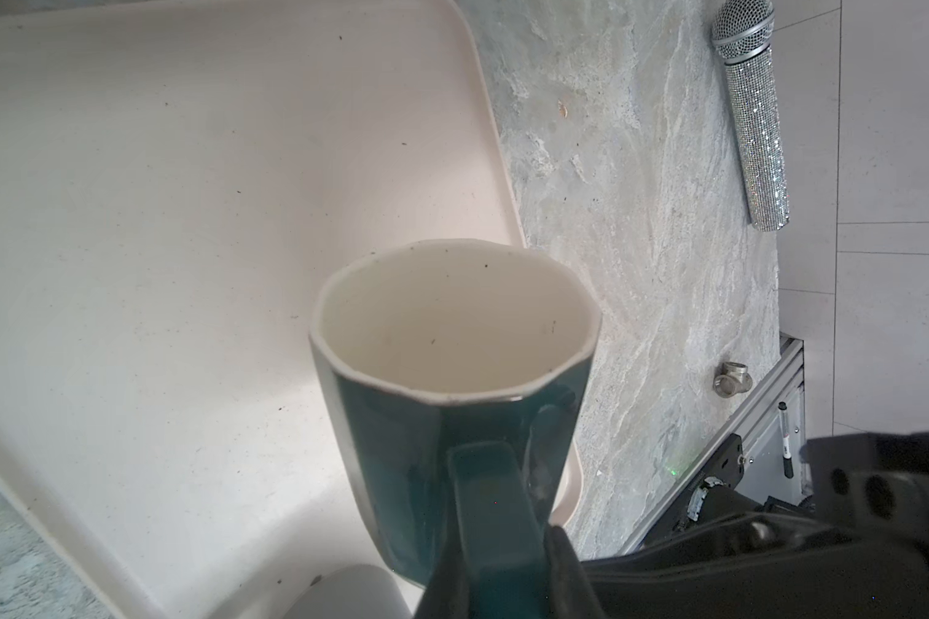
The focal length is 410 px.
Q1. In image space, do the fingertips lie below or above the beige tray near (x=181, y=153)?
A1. Below.

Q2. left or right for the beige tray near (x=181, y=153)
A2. left

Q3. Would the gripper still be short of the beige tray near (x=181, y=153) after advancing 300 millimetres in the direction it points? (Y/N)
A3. N.

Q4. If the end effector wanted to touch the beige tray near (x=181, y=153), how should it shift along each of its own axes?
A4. Left: 139 millimetres, then up: 61 millimetres, then forward: 124 millimetres.

